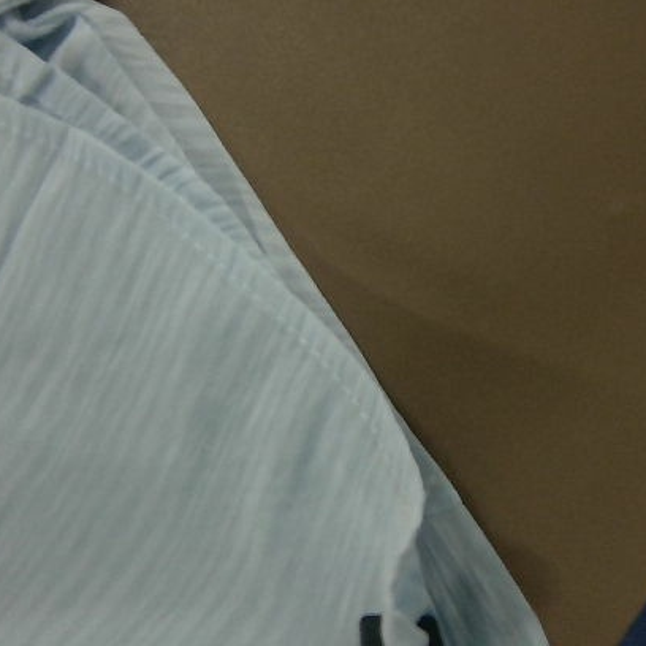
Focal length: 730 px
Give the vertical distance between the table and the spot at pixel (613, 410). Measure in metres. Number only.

0.000

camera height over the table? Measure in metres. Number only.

0.174

